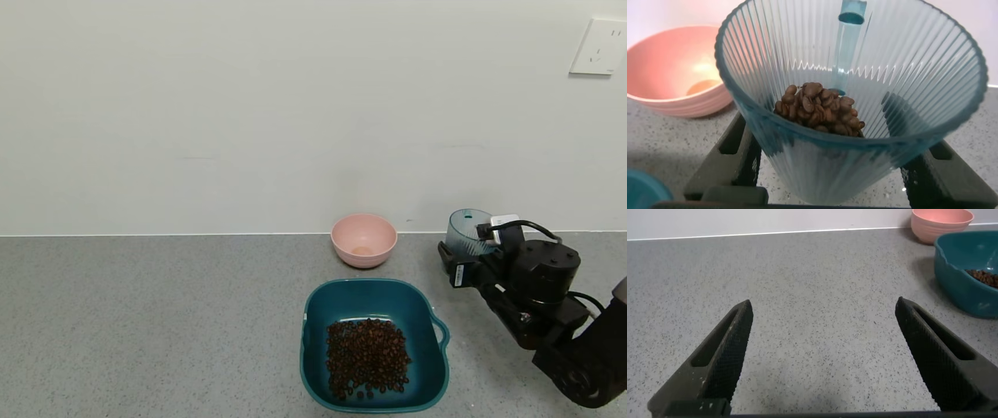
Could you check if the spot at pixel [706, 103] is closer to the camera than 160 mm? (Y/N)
N
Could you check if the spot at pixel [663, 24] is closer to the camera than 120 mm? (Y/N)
N
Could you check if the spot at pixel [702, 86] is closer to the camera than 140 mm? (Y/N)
N
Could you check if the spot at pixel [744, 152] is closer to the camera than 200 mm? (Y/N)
Y
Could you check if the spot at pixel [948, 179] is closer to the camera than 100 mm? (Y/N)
Y
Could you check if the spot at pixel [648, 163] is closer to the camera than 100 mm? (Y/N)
N
